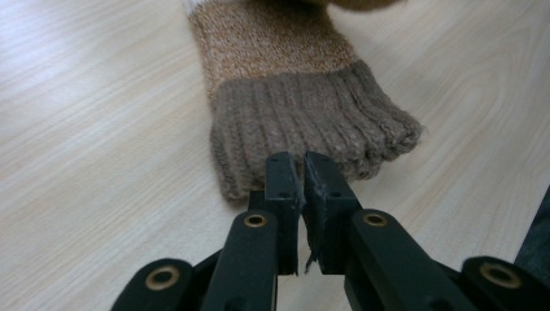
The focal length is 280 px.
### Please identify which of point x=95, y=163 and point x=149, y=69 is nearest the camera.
point x=95, y=163

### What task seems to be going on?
The gripper seems to be handling a knitted item, perhaps to grasp or fold it.

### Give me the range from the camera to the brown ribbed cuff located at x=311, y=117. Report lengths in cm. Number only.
14.2

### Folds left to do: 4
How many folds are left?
4 folds

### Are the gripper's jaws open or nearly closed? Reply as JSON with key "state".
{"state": "nearly closed"}

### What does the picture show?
A black gripper reaches toward a knitted item with a ribbed edge lying on a pale wood-grain surface.

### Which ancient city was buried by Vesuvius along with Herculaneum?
Pompeii

